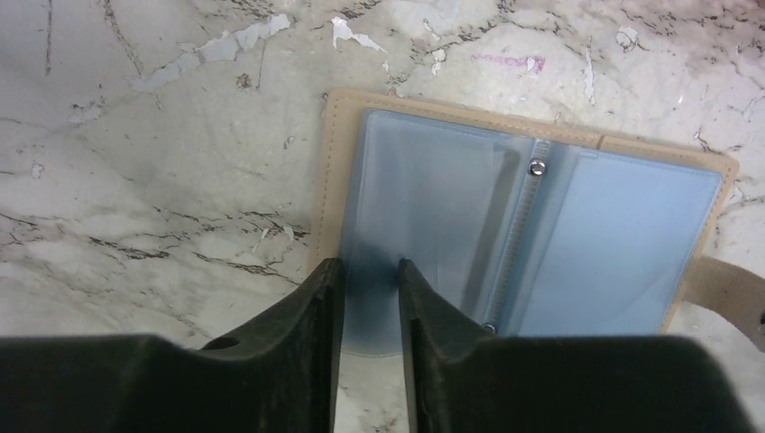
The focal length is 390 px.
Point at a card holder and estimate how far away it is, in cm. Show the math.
Location: (546, 227)
Opposite edges: (342, 226), (677, 284)
Span in the image = √((677 − 342)² + (284 − 226)²) = 340 px
True span ≈ 14.3 cm
Distance from the camera = focal length × true span / span in the image = 390 × 14.3 / 340 = 16.4 cm
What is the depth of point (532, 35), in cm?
13.6
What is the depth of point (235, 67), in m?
0.14
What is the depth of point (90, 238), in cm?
15.3
